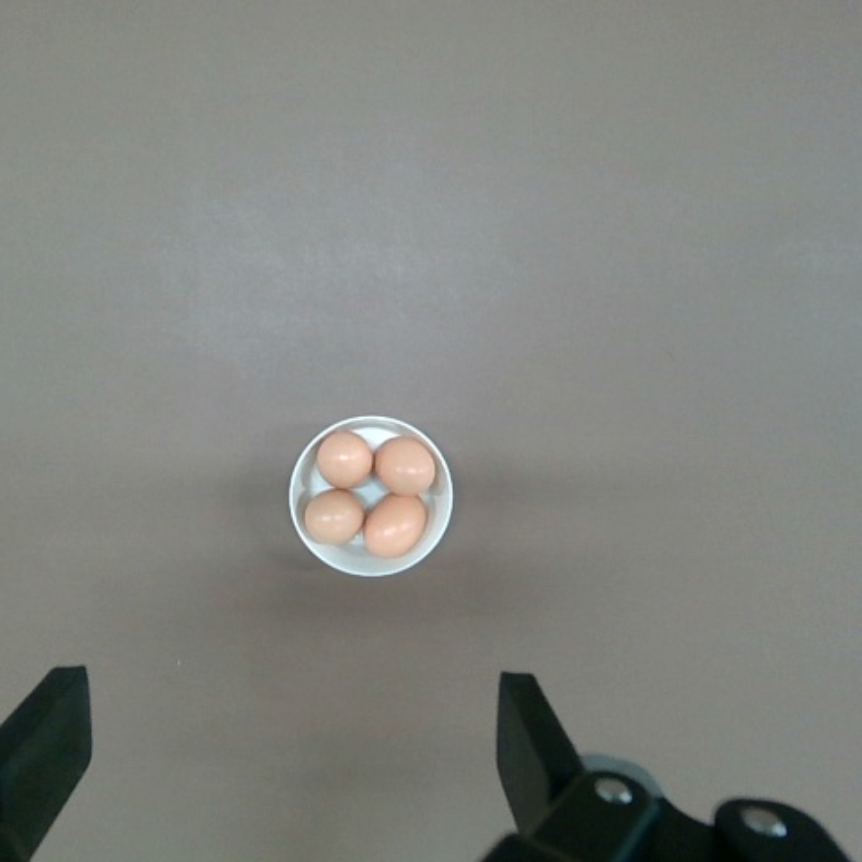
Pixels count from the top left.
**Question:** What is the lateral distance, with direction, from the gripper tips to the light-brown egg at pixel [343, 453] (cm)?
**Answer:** Right by 1.3 cm.

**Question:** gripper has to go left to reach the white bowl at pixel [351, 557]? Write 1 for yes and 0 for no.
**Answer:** 0

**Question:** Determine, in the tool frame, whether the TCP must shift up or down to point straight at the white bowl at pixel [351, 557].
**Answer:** Down.

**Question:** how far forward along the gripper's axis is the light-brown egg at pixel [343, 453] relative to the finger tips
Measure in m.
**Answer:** 0.337 m.

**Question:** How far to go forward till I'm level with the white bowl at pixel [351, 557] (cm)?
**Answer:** 35.0 cm.

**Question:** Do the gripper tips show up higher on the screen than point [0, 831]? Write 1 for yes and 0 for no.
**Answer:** 1.

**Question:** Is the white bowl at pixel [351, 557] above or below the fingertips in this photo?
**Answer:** Above.

